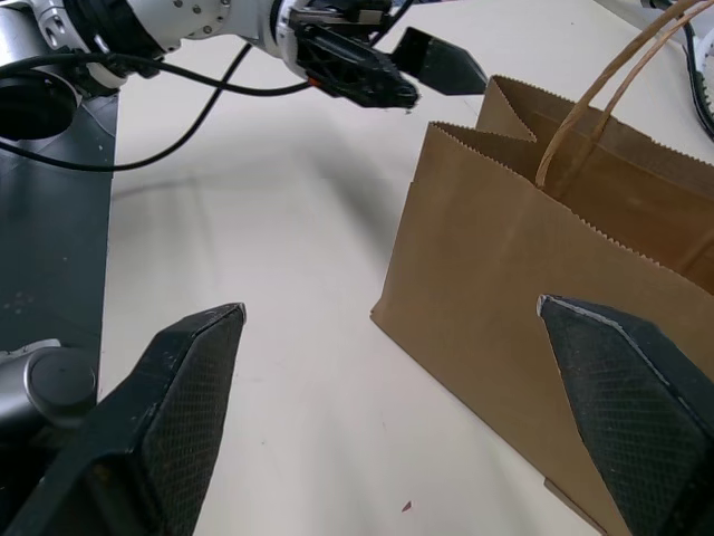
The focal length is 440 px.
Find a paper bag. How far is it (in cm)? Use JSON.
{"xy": [489, 242], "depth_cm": 19.7}
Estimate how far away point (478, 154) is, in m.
0.181
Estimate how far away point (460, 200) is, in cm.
19.9
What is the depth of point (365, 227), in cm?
35.4
